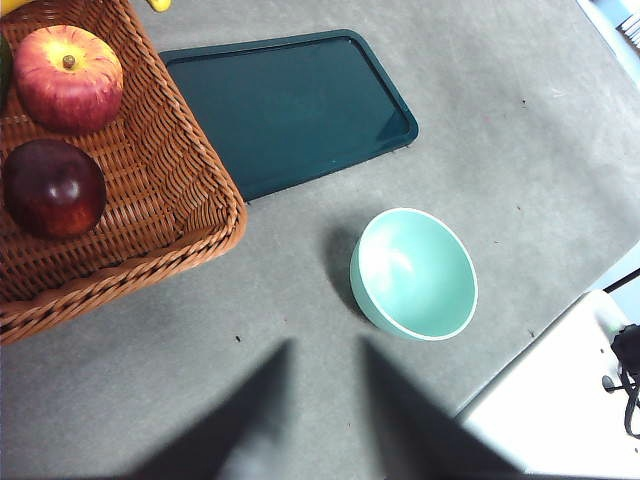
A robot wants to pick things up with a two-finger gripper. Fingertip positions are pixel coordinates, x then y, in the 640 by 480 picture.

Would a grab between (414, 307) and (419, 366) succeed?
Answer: Yes

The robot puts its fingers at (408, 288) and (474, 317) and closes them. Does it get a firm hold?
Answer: Yes

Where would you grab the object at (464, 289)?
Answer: [[405, 295], [452, 358]]

